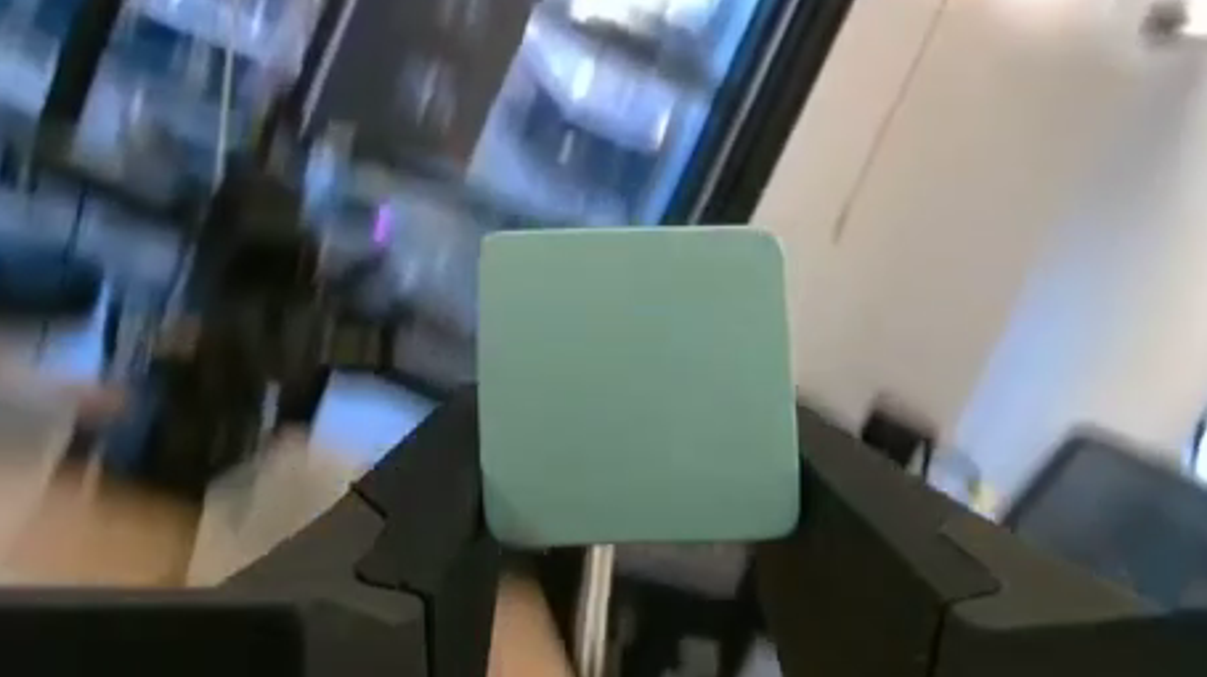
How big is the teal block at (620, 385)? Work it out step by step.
Physical span ≈ 3.0 cm
Endpoints: (478, 390), (791, 381)
Apparent span = √((791 - 478)² + (390 - 381)²) = 313 px
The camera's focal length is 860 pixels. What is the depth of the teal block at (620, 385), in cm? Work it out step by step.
Depth = focal length × physical span / apparent span = 860 × 3.0 / 313 = 8.2 cm
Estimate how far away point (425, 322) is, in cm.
128.3
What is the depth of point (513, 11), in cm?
141.0
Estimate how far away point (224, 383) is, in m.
0.58
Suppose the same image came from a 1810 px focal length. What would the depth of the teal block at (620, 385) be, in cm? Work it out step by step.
Depth = focal length × physical span / apparent span = 1810 × 3.0 / 313 = 17.3 cm
